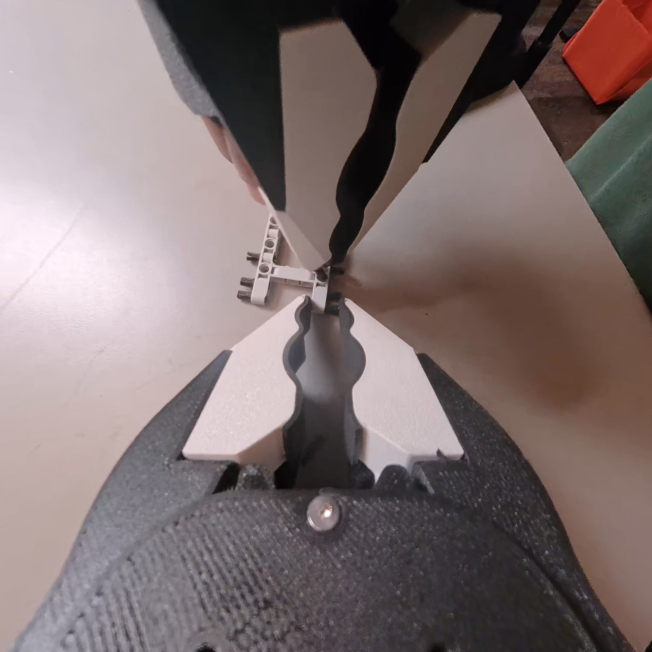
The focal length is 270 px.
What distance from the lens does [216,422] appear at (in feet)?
0.233

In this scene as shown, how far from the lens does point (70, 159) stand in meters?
0.166

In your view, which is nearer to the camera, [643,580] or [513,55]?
[643,580]

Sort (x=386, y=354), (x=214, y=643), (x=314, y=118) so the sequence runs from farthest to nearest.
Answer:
1. (x=386, y=354)
2. (x=314, y=118)
3. (x=214, y=643)

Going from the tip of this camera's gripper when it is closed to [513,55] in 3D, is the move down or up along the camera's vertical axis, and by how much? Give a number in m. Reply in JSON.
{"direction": "up", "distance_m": 0.204}

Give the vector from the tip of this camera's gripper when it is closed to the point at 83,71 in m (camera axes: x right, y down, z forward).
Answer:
(-0.166, -0.159, 0.034)

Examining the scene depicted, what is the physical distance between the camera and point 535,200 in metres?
0.205

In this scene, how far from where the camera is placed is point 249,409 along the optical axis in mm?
75

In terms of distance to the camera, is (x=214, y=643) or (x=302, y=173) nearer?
(x=214, y=643)

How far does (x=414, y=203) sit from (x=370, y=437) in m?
0.173

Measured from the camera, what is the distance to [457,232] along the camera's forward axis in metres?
0.187

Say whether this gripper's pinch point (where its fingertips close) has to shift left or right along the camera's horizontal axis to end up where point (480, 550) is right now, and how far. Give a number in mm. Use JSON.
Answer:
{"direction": "right", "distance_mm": 26}

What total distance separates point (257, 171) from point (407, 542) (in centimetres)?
8.2

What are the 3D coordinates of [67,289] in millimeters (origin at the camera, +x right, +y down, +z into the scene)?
(-135, -19, 143)

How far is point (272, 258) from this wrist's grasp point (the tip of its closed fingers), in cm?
4.0

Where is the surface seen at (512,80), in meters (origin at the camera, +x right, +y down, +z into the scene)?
(0.162, -0.213, 0.238)

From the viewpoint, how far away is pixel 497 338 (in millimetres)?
167

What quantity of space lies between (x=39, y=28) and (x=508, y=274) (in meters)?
0.368

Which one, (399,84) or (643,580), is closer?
(399,84)

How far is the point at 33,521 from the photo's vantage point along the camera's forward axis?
0.370 feet

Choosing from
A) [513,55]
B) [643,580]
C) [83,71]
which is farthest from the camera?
[513,55]

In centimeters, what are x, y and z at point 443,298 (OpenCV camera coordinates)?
(7.3, -1.7, 17.0)

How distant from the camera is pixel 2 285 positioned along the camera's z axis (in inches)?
5.48

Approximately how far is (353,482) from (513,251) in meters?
0.181

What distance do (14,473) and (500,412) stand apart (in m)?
0.234

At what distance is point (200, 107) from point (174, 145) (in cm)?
13.9

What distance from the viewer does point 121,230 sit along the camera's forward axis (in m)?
0.157
